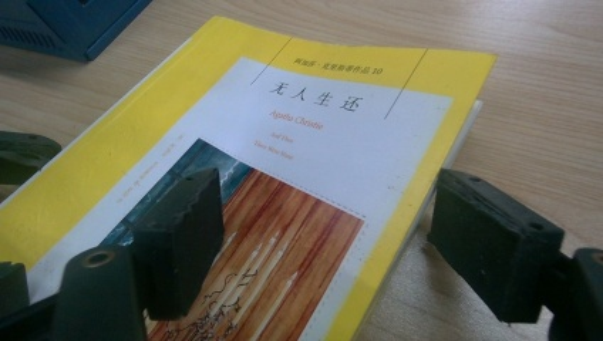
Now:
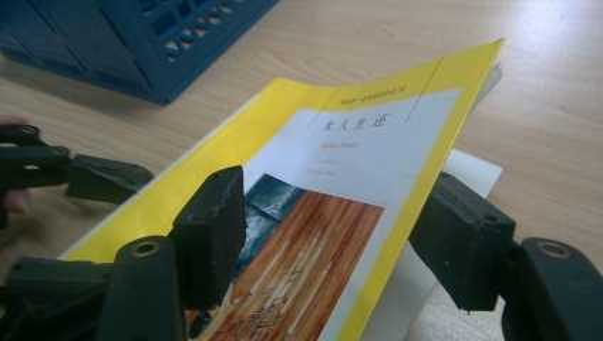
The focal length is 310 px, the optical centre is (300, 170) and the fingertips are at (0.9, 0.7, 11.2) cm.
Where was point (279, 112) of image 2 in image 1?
[218, 59]
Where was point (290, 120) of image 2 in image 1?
[230, 71]
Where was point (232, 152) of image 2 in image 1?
[158, 111]
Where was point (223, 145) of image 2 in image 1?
[147, 103]
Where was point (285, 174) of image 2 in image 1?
[225, 142]
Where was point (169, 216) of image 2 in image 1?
[80, 196]
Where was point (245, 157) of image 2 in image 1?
[173, 116]
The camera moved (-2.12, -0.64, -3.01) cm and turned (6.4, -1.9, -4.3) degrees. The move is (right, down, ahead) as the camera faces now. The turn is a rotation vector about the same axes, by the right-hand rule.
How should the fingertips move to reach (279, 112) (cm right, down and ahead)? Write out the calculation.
Match in image 1: (218, 59)
Lens distortion: small
With the camera's turn undone = (218, 59) rotated by (-6.4, 1.9, 4.3) degrees = (238, 92)
Shift in x = 238 − 279 = -41 px
Pixels from centre = 238 − 300 = -62 px
Depth = (focal length × move right − pixels from centre × move ahead) / shift = (310 × (-2.12) − (-62) × (-3.01)) / (-41) = (-657.2 − 186.62) / (-41) = -843.82 / (-41) = 20.6 cm
Right of the camera = (x − centre x) × depth / focal length = (279 − 300) × 20.6 / 310 = -1.4 cm
Down from the camera = (y − centre y) × depth / focal length = (112 − 170) × 20.6 / 310 = -3.9 cm
Offset = (right, down, depth) − fingertips = (-1.4, -3.9, 20.6) − (0.9, 0.7, 11.2) = (-2.3, -4.6, 9.4) cm
Between the fingers? no
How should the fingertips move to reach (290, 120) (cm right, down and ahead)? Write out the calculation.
Match in image 1: (230, 71)
Lens distortion: small
With the camera's turn undone = (230, 71) rotated by (-6.4, 1.9, 4.3) degrees = (249, 104)
Shift in x = 249 − 290 = -41 px
Pixels from centre = 249 − 300 = -51 px
Depth = (focal length × move right − pixels from centre × move ahead) / shift = (310 × (-2.12) − (-51) × (-3.01)) / (-41) = (-657.2 − 153.51) / (-41) = -810.71 / (-41) = 19.8 cm
Right of the camera = (x − centre x) × depth / focal length = (290 − 300) × 19.8 / 310 = -0.6 cm
Down from the camera = (y − centre y) × depth / focal length = (120 − 170) × 19.8 / 310 = -3.2 cm
Offset = (right, down, depth) − fingertips = (-0.6, -3.2, 19.8) − (0.9, 0.7, 11.2) = (-1.5, -3.9, 8.6) cm
Between the fingers? no
